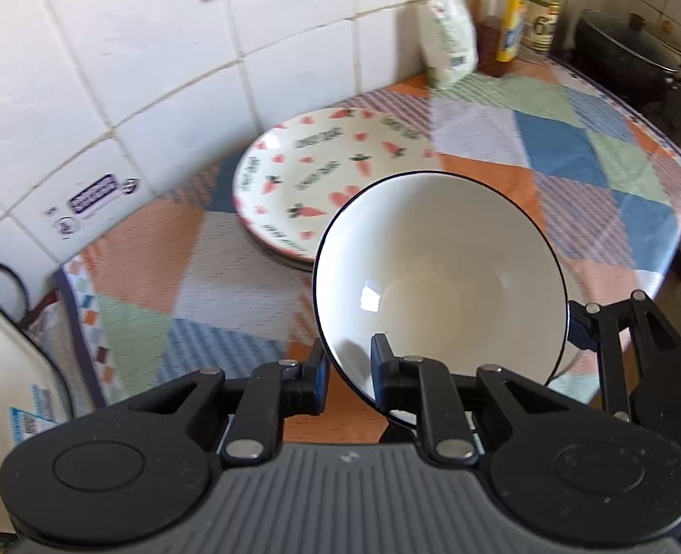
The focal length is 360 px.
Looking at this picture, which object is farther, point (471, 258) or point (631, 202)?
point (631, 202)

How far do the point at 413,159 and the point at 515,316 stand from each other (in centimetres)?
23.4

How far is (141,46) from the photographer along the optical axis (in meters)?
0.239

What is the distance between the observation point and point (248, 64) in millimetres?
326

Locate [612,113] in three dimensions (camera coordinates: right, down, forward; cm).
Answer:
(47.0, -27.7, 43.8)

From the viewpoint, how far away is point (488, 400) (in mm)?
82

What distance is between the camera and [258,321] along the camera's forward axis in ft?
1.032

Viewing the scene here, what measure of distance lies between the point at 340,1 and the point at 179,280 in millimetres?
356

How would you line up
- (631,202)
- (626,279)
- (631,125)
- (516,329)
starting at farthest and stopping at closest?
(631,125) → (631,202) → (626,279) → (516,329)

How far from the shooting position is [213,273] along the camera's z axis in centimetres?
34.1

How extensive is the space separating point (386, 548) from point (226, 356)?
285 millimetres

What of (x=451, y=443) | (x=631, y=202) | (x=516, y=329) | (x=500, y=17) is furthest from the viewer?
(x=500, y=17)

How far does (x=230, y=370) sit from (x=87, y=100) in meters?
0.286

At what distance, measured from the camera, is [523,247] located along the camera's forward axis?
162mm

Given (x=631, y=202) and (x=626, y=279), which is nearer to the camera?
(x=626, y=279)

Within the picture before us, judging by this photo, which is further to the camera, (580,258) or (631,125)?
(631,125)

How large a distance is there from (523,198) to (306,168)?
0.241m

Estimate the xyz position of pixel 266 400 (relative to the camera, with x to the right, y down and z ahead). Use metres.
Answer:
(-0.017, 0.029, 0.080)

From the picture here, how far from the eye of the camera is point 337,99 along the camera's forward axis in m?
0.439

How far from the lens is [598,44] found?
447 mm

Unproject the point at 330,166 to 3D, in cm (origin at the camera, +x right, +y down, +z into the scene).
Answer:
(-1.1, -11.6, 36.4)

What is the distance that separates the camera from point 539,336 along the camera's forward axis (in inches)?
5.73

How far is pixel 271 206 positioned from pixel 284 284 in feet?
0.253
